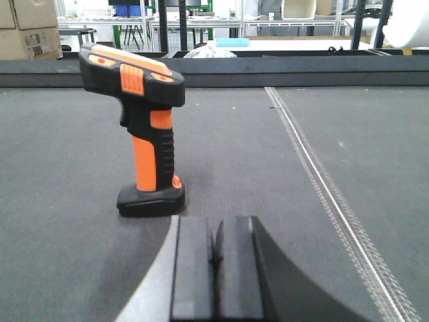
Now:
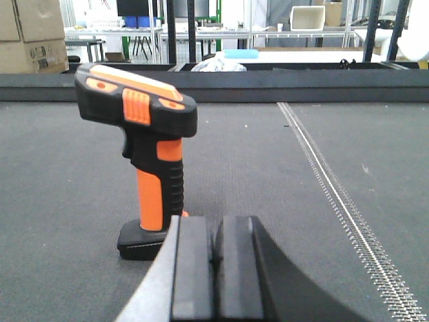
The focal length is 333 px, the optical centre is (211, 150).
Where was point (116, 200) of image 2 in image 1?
[114, 171]
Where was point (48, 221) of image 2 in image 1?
[53, 188]
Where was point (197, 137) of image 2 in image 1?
[187, 117]
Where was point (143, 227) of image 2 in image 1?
[139, 189]
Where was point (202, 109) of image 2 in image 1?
[193, 92]
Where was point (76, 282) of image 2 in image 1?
[82, 234]
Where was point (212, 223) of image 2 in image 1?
[200, 189]
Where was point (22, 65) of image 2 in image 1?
[17, 52]
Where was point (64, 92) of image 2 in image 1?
[60, 77]
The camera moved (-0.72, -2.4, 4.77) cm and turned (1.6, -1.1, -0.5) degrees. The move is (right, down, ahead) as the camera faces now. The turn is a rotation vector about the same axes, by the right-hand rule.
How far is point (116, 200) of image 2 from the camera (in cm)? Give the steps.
Same point in image 1: (114, 171)
Lens distortion: small
Without the rotation = (114, 171) rotated by (-1.6, 1.1, 0.5) degrees = (120, 179)
Disparity in y = 179 - 200 = -21 px
Pixels from centre = 179 - 150 = 29 px
Depth = (focal length × move down - pixels from centre × move ahead) / disparity = (333 × (-2.4) - 29 × 4.77) / (-21) = (-799.2 - 138.33) / (-21) = -937.53 / (-21) = 44.6 cm
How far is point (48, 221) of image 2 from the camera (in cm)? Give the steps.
Same point in image 1: (53, 188)
Lens distortion: small
Without the rotation = (53, 188) rotated by (-1.6, 1.1, 0.5) degrees = (60, 196)
Disparity in y = 196 - 221 = -25 px
Pixels from centre = 196 - 150 = 46 px
Depth = (focal length × move down - pixels from centre × move ahead) / disparity = (333 × (-2.4) - 46 × 4.77) / (-25) = (-799.2 - 219.42) / (-25) = -1018.62 / (-25) = 40.7 cm
